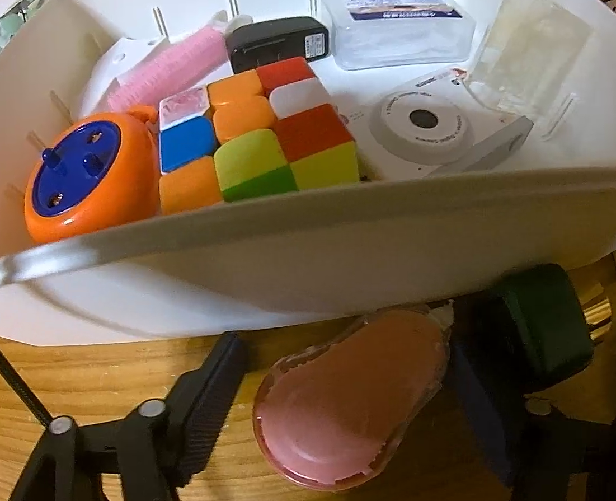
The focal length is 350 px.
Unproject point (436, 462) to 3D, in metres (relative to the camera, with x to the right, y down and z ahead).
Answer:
(0.044, 0.075, 0.098)

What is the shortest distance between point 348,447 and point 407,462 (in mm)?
29

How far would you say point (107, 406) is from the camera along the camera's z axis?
11.6cm

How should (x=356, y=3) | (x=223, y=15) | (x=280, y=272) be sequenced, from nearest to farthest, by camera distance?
(x=280, y=272), (x=356, y=3), (x=223, y=15)

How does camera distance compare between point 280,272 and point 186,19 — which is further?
point 186,19

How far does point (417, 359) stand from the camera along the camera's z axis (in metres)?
0.10

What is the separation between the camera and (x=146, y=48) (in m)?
0.19

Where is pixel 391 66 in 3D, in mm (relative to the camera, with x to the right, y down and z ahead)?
(48, -111, 181)

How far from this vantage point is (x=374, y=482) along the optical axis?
0.321 feet

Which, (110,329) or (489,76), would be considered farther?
(489,76)

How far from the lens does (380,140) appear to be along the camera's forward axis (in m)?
0.13

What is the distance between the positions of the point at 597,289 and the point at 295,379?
0.11m

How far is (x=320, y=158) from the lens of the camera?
0.278 ft

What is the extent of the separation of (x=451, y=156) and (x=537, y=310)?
0.07 metres

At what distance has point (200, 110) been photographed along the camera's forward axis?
0.324 feet

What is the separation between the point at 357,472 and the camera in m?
0.09

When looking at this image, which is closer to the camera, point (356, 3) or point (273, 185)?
point (273, 185)

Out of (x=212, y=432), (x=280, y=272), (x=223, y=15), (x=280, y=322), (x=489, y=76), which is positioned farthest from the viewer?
(x=223, y=15)

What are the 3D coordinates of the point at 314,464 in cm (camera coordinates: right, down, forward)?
(0.0, 6.4, 8.9)

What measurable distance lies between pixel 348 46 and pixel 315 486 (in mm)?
204

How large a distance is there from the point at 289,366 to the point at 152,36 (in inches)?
10.20

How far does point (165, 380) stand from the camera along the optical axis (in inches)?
4.70

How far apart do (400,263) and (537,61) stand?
15.0cm
